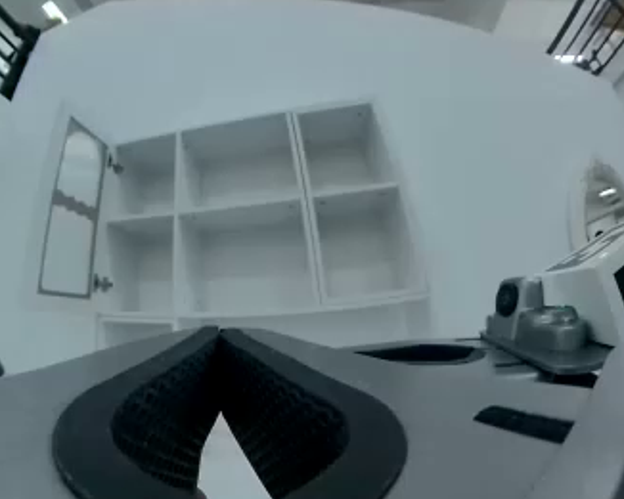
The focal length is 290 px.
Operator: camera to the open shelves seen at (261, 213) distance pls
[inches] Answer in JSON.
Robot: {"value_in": 36.1}
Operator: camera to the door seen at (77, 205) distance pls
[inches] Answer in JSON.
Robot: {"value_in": 26.1}
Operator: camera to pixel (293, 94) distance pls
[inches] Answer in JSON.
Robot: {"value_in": 46.5}
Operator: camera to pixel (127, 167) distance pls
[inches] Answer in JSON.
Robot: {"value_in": 37.2}
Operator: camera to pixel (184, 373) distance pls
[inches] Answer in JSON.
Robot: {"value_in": 3.4}
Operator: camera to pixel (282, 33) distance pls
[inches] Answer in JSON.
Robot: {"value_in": 50.2}
